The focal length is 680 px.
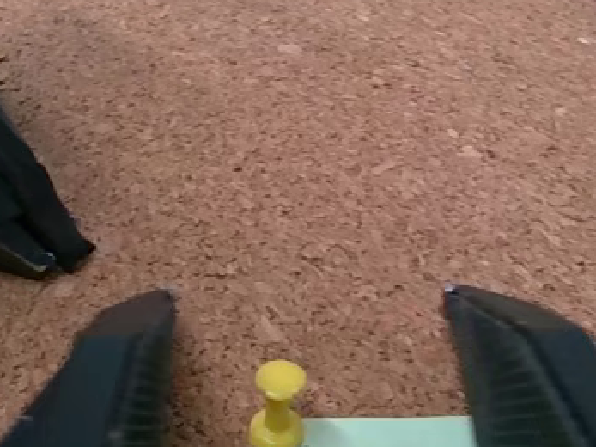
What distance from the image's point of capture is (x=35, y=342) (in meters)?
0.10

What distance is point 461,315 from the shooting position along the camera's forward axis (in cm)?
10.3

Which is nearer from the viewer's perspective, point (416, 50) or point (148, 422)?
point (148, 422)

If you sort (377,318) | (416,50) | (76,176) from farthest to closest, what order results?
(416,50) > (76,176) > (377,318)

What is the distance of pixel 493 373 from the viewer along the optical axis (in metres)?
0.09

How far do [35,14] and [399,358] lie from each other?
0.14 meters

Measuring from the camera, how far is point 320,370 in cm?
10.3

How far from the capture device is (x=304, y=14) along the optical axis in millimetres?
180

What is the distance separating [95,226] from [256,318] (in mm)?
36

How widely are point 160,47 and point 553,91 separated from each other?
93 mm

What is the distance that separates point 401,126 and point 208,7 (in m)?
0.07

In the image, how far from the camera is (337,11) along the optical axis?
0.18m

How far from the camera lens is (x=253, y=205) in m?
0.13

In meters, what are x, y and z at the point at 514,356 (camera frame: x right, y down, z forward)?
(0.028, 0.017, 0.088)

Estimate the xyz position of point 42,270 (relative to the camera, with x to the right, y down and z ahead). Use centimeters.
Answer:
(-4.3, 0.8, 11.0)

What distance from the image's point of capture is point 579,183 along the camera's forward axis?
136 millimetres

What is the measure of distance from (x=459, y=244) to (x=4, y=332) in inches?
3.11

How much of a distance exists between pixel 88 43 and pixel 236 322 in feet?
0.31

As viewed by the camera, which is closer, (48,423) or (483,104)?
(48,423)

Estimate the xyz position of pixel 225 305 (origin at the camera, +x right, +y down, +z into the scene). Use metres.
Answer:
(-0.012, 0.013, 0.111)

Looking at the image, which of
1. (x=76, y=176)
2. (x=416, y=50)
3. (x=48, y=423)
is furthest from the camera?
(x=416, y=50)

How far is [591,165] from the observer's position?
140 millimetres

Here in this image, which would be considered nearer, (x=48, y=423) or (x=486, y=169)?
(x=48, y=423)
